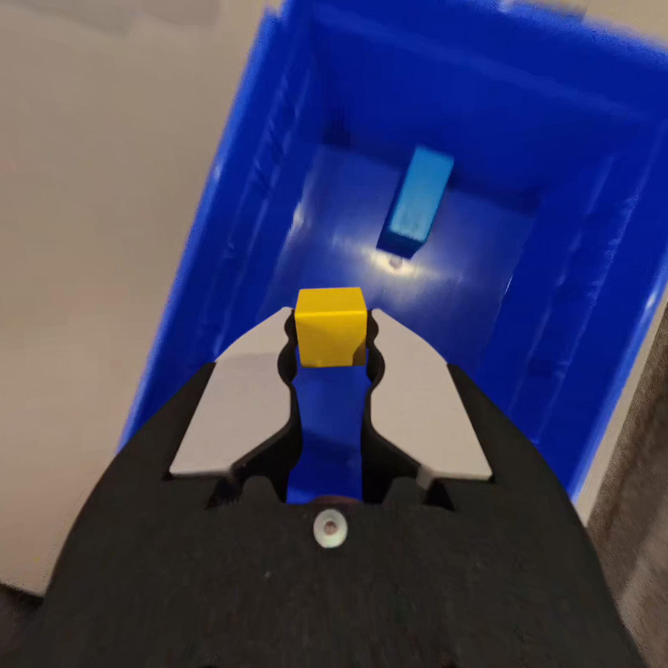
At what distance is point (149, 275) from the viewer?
23.7 cm

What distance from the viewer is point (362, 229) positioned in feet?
0.75

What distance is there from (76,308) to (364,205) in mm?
260

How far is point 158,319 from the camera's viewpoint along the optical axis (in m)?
0.24

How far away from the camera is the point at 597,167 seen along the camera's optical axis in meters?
0.18

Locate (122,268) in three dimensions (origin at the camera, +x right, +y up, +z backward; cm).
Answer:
(-17.9, 5.5, -23.8)

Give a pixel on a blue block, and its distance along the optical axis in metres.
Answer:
[415,202], 0.196 metres

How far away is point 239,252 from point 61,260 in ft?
0.62

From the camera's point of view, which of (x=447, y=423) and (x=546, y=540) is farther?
(x=447, y=423)

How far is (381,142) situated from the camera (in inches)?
8.85

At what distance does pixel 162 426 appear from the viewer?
7.2cm

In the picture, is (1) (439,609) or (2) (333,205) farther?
(2) (333,205)

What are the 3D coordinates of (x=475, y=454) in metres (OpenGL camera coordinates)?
(0.033, -0.028, -0.066)

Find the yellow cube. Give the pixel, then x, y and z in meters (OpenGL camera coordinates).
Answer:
(329, 325), at (-0.002, 0.003, -0.118)

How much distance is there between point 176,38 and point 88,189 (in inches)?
5.67

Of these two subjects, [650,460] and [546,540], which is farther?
[650,460]

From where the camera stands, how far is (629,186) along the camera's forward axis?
0.500ft

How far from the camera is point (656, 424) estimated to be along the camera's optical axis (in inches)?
35.20

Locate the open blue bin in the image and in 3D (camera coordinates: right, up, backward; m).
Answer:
[235, 202], at (-0.053, 0.071, -0.151)

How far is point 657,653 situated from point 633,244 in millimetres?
1642
